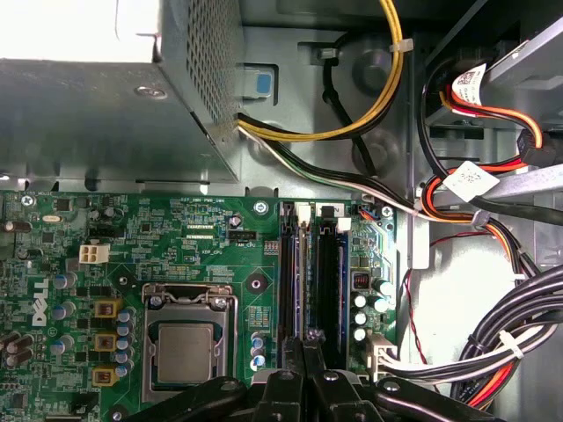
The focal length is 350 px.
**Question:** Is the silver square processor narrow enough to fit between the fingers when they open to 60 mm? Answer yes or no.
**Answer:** yes

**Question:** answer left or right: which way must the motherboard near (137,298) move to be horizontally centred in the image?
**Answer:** right

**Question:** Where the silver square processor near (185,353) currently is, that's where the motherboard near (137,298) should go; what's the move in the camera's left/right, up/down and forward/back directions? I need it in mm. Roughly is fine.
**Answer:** right: 28 mm, down: 29 mm, back: 6 mm

